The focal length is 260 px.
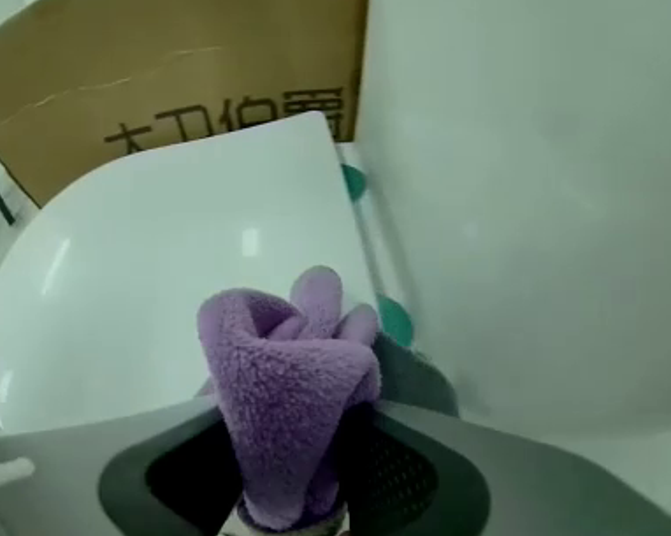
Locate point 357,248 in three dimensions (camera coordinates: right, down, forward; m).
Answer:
(0.016, -0.014, 0.189)

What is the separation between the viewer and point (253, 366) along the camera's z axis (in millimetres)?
72

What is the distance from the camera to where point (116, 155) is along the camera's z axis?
0.302 meters

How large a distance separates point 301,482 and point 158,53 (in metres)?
0.400

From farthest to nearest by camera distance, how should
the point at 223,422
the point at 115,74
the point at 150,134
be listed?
the point at 150,134
the point at 115,74
the point at 223,422

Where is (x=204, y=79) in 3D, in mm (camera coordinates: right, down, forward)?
(-153, -232, 259)

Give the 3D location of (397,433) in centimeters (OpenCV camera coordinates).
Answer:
(2.0, 4.9, 7.2)

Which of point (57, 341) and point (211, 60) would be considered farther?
point (211, 60)

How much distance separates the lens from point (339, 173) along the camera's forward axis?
0.233m

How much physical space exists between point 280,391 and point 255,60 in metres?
0.346

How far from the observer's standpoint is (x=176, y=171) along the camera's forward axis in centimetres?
27.4

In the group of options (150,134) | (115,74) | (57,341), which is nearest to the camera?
(57,341)

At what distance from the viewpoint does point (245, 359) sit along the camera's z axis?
7.2 centimetres

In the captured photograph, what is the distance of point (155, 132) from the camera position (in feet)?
0.970

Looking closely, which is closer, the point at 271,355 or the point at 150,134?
the point at 271,355

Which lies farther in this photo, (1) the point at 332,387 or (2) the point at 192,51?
(2) the point at 192,51

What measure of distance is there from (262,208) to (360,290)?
12.2 cm

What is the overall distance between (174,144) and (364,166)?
0.834 feet

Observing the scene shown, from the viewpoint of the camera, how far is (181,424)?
2.54 inches

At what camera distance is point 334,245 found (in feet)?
0.638

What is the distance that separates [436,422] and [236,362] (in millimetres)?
65

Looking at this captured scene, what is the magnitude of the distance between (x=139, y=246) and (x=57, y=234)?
0.141 meters

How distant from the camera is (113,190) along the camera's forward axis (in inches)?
10.30
